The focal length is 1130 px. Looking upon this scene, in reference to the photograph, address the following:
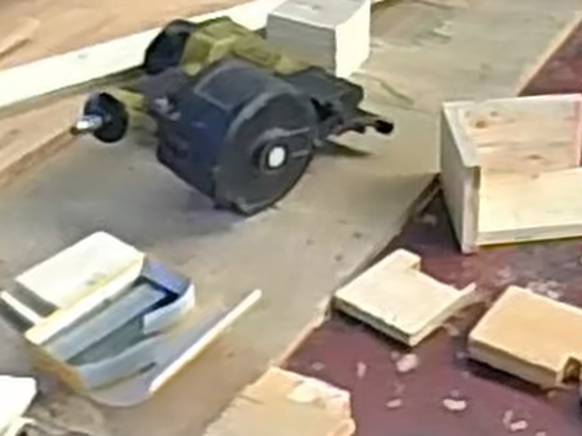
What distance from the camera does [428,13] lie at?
138.2 cm

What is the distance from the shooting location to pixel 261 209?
105.3 centimetres

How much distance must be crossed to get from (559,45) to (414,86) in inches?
8.10

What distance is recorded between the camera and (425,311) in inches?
36.29

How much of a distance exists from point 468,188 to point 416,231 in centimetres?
8.6

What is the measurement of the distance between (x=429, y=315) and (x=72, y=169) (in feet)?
1.261

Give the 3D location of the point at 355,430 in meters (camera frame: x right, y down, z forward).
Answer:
(0.047, 0.152, 0.833)

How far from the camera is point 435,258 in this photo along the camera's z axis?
999 millimetres

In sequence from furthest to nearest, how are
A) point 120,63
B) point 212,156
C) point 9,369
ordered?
1. point 120,63
2. point 212,156
3. point 9,369

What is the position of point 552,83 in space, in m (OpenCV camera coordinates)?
(0.297, -0.152, 1.260)

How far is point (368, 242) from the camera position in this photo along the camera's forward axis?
101.5 cm

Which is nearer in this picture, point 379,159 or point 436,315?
point 436,315

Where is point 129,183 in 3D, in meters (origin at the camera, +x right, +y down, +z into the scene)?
(-0.150, -0.034, 1.086)

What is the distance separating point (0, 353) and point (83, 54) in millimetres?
428

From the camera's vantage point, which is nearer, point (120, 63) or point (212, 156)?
point (212, 156)

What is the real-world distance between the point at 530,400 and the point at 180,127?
1.263ft

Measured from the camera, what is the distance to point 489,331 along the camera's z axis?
891mm

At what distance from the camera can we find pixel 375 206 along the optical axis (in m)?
1.057

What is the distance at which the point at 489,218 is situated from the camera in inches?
39.89

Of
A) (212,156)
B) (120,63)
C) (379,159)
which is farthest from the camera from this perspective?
(120,63)

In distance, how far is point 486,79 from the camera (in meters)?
1.262

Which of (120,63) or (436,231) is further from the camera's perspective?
(120,63)

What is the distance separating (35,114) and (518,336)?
1.822 feet
